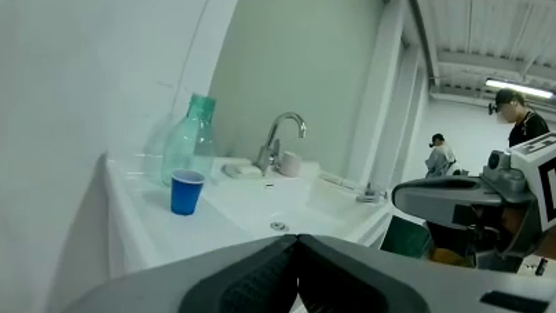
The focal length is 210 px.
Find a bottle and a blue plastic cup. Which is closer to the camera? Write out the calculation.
Bottle: pixel (189, 148), depth: about 47.1 cm
Blue plastic cup: pixel (186, 179), depth: about 37.7 cm
Depths: 37.7 < 47.1
Closer to the camera: blue plastic cup
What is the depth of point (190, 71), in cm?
55.8
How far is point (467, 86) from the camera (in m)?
3.590
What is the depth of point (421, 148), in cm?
395.2
